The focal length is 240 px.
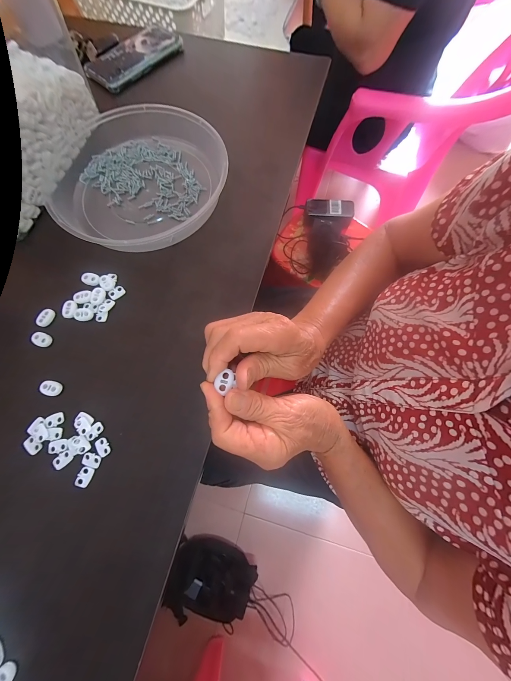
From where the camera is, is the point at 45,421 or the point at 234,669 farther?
the point at 234,669

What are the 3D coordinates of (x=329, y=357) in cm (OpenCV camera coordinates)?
(9.9, 2.2, 32.8)

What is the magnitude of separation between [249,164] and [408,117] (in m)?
0.503

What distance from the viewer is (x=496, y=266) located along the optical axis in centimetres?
16.6

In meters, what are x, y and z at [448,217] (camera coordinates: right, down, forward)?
(0.168, -0.107, 0.212)

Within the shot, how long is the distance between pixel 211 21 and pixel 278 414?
0.822m

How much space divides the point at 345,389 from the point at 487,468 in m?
0.150

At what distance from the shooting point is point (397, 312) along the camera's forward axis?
231 millimetres

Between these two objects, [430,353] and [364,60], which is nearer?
[430,353]

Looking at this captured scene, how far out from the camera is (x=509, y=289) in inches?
6.25

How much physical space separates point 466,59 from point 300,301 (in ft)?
3.211

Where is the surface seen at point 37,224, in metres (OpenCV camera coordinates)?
(-0.310, -0.165, 0.345)

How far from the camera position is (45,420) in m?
0.263

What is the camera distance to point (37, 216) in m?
0.344

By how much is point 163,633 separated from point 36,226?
1.129 metres

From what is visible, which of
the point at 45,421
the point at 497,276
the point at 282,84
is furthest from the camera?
the point at 282,84

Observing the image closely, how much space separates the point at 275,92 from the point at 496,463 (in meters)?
0.547

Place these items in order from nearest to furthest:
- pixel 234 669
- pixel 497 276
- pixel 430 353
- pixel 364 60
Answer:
1. pixel 497 276
2. pixel 430 353
3. pixel 364 60
4. pixel 234 669

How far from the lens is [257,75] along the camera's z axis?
1.372ft

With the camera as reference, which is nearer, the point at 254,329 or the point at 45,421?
the point at 254,329

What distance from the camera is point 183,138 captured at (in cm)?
37.5

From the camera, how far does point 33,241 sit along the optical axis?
0.345 m

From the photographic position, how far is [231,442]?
18.1 cm
